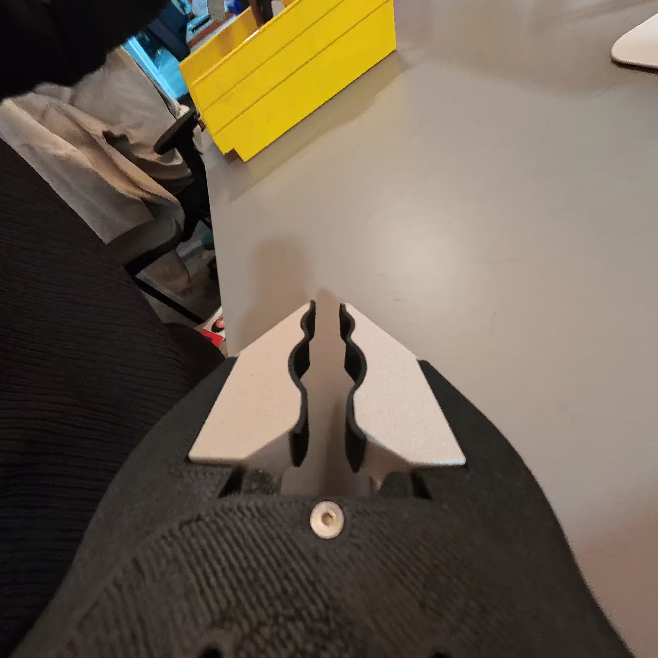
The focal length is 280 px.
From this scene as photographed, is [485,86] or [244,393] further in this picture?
[485,86]

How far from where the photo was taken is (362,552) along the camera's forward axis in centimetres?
4.6

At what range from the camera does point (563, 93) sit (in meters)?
0.22

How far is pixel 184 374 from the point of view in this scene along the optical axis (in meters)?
0.26

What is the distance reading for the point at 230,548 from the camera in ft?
0.15

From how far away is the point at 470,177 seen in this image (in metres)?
0.22

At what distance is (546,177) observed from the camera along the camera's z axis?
190mm

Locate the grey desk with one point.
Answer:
(463, 231)

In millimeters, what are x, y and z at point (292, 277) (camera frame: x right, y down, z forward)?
(-32, -46, 247)

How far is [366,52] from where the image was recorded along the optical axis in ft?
1.22

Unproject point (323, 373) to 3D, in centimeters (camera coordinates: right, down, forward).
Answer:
(-0.4, 3.0, 18.7)

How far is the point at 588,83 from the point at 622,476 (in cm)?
28.5

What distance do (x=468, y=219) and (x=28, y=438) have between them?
31.3 cm

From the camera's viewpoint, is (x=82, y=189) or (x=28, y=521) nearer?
(x=28, y=521)

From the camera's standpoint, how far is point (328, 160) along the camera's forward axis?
32.1 cm

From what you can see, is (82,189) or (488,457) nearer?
(488,457)

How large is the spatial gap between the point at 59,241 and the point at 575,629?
0.31 m

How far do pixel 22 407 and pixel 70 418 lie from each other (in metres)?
0.02
